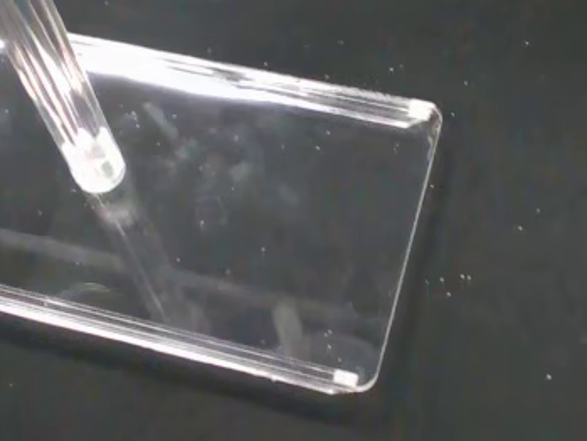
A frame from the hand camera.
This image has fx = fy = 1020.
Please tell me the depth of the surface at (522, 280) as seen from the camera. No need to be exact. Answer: Approximately 12 inches.
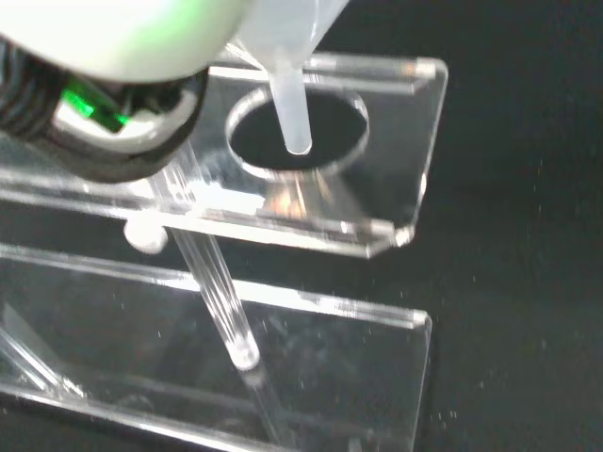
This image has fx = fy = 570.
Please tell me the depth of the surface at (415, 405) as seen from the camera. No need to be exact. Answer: Approximately 12 inches.
